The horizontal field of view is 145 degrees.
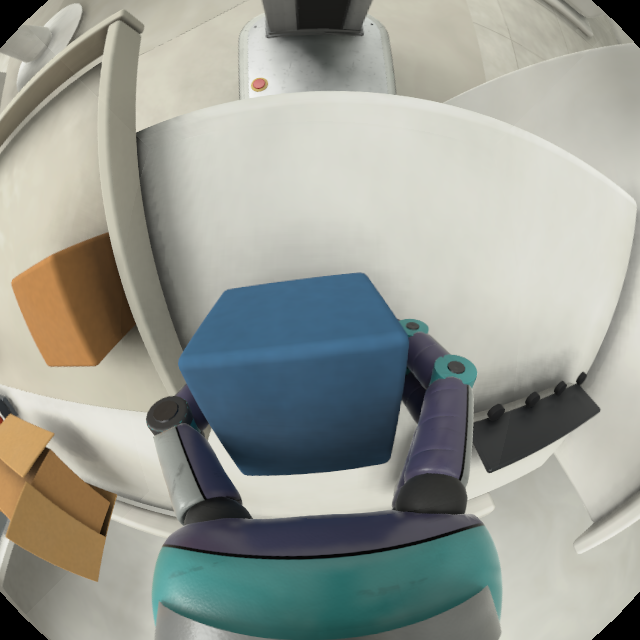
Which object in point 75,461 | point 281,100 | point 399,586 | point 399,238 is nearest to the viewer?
point 399,586

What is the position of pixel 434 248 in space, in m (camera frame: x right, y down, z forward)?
(0.068, -0.042, 0.135)

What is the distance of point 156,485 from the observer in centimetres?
28.0

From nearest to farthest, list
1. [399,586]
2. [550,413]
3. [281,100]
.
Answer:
[399,586], [281,100], [550,413]

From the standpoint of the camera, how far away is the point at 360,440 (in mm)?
73

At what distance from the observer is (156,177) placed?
10.4cm

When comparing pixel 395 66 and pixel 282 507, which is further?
pixel 395 66

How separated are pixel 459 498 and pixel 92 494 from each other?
17.05 inches

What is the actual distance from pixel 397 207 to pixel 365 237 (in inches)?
0.97

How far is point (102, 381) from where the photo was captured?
0.158 metres

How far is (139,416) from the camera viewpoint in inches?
7.66

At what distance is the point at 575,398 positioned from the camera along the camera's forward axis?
16.0cm

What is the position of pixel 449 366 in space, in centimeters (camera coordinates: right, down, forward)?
(4.0, 1.4, 7.1)

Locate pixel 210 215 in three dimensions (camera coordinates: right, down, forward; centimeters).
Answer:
(-5.9, -5.6, 11.9)

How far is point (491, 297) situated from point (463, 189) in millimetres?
80

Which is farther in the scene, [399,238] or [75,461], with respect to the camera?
[75,461]

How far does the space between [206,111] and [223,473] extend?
6.28 inches

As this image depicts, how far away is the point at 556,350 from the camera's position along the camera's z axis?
0.188 meters

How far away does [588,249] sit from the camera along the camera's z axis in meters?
0.134

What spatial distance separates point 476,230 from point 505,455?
166 millimetres

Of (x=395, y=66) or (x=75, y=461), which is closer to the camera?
(x=75, y=461)

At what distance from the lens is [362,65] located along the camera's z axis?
433mm

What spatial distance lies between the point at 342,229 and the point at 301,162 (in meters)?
0.042
